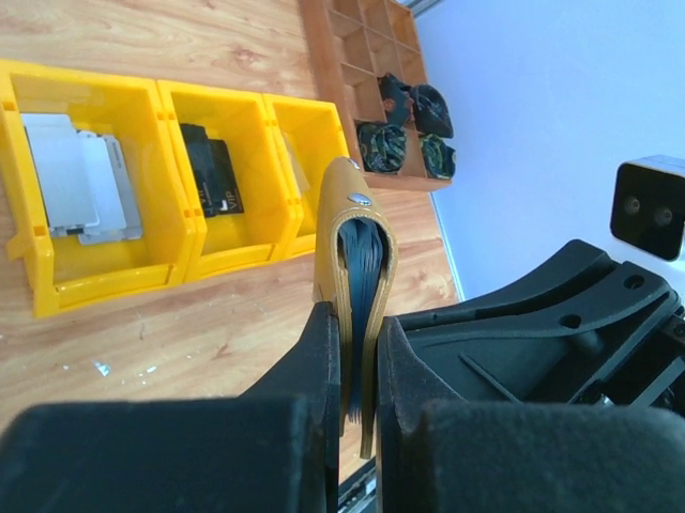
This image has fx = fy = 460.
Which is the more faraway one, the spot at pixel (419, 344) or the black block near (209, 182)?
The black block near (209, 182)
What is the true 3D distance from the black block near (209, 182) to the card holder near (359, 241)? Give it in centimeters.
41.6 centimeters
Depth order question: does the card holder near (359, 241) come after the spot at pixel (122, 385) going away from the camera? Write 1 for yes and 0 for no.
0
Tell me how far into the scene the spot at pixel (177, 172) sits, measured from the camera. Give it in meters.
0.407 meters
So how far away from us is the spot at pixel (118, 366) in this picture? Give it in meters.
0.412 meters
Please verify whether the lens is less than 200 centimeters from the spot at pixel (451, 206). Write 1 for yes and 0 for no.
1
